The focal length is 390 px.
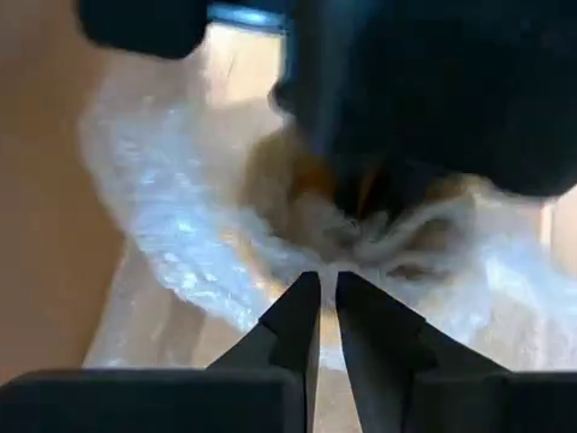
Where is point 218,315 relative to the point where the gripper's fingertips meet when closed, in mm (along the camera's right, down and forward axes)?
(-54, 39, 124)

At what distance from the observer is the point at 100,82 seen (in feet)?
0.89

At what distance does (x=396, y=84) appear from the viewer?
0.07 m

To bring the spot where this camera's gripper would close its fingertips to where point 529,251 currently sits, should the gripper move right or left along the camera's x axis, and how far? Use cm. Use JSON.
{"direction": "right", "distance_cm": 14.0}

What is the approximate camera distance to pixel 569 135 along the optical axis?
2.46 inches

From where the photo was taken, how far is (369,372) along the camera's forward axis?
0.07m

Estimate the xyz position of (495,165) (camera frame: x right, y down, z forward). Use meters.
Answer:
(0.038, -0.009, 0.071)

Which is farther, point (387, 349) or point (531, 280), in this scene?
point (531, 280)

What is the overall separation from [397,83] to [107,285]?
0.747 ft

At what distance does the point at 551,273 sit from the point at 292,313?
0.23 metres

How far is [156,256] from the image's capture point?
0.24 meters

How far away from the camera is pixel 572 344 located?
22.0 cm

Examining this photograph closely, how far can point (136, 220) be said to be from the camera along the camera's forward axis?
9.87 inches

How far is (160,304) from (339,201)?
0.13 meters

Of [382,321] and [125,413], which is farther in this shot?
[382,321]

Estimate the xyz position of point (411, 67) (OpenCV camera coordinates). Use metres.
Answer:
(0.020, -0.024, 0.062)

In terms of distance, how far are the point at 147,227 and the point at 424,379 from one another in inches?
8.85

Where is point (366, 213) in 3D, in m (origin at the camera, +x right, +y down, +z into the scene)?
(0.034, -0.001, 0.173)

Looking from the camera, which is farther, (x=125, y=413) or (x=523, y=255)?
(x=523, y=255)

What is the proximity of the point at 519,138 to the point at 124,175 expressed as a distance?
0.24 meters

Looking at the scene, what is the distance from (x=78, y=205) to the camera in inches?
9.89

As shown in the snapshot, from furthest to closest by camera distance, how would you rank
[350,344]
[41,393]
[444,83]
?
[350,344]
[444,83]
[41,393]

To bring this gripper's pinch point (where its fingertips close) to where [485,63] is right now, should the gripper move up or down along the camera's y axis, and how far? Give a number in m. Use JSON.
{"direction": "up", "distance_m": 0.043}

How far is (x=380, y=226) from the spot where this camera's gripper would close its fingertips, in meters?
0.07

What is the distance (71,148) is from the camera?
261 mm

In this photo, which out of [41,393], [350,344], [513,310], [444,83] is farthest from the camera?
[513,310]

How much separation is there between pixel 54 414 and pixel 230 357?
29 mm
